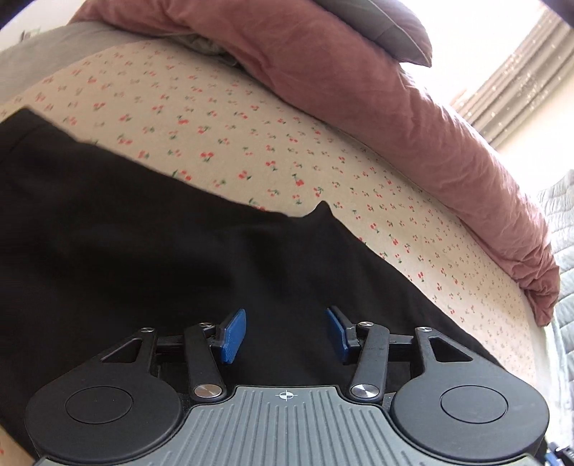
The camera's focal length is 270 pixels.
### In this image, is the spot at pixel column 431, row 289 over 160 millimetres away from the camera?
yes

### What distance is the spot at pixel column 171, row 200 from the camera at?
189 millimetres

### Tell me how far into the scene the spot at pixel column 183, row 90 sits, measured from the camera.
298 millimetres

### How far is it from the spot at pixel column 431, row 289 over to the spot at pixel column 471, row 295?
146 millimetres

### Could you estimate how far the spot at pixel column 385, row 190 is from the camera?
410 millimetres

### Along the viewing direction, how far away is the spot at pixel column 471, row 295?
395 millimetres

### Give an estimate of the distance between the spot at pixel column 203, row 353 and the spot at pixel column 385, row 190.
399 millimetres

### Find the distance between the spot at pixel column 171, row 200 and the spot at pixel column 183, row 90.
215 millimetres

